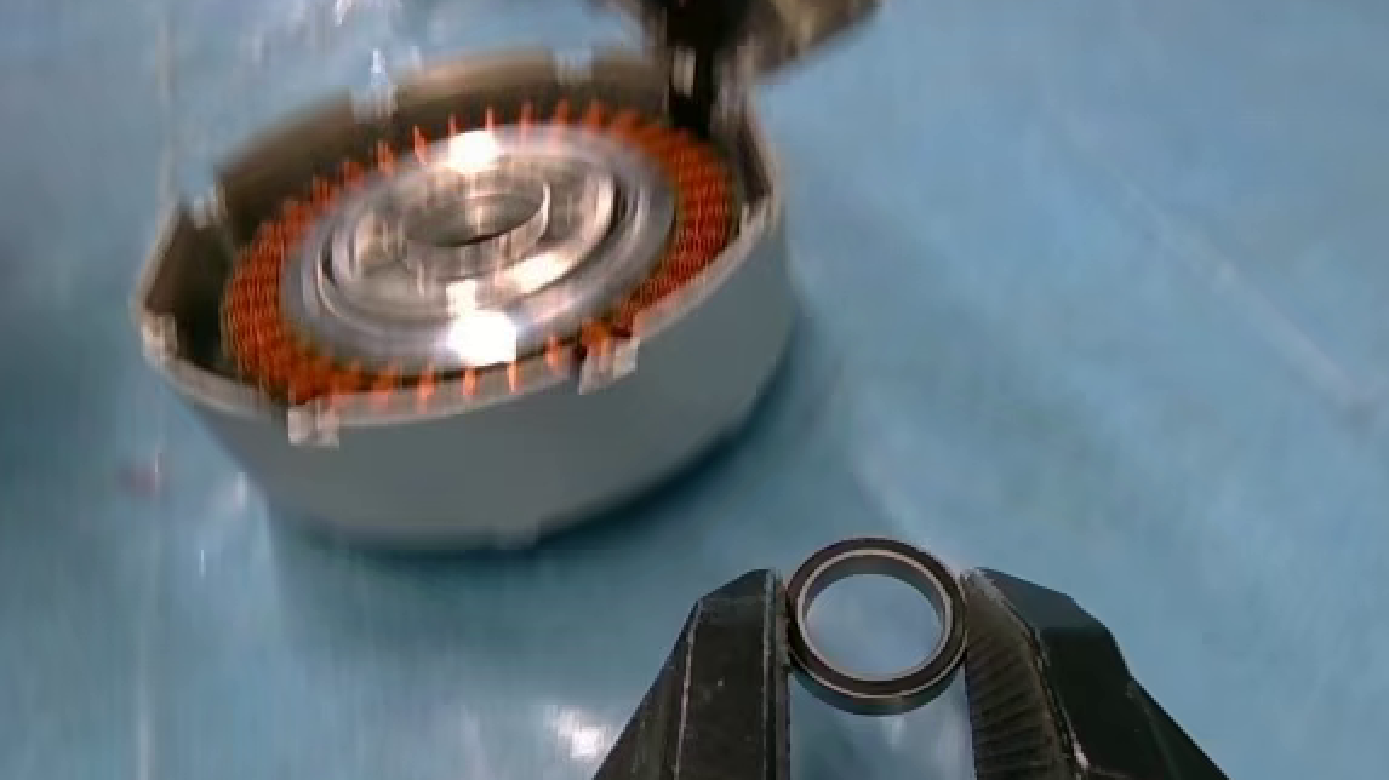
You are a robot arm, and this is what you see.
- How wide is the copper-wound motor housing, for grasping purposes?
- 8.9cm.
